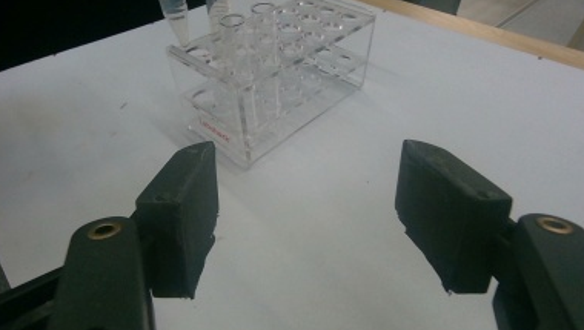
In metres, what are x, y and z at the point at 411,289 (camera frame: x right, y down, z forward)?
(0.067, 0.070, 0.188)

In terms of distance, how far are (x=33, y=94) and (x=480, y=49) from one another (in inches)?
18.99

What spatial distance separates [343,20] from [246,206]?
0.172 meters

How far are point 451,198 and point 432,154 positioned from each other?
18 millimetres

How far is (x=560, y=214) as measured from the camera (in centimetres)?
22.5

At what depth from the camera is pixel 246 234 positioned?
214mm

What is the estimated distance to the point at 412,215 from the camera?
0.094m

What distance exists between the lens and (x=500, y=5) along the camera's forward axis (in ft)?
7.490

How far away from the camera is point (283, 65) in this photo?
23.2 cm

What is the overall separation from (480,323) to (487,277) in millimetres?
125

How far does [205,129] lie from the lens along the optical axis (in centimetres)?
26.8

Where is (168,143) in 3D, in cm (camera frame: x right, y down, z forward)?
(-10.3, -1.8, 27.5)

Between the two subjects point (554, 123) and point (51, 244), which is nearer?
point (51, 244)

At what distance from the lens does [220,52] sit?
244 mm

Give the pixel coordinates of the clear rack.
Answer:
(274, 69)

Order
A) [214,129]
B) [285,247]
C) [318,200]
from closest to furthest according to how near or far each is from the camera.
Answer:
1. [285,247]
2. [318,200]
3. [214,129]

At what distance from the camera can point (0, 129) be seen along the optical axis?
28.8 cm

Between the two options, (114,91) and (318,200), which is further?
(114,91)
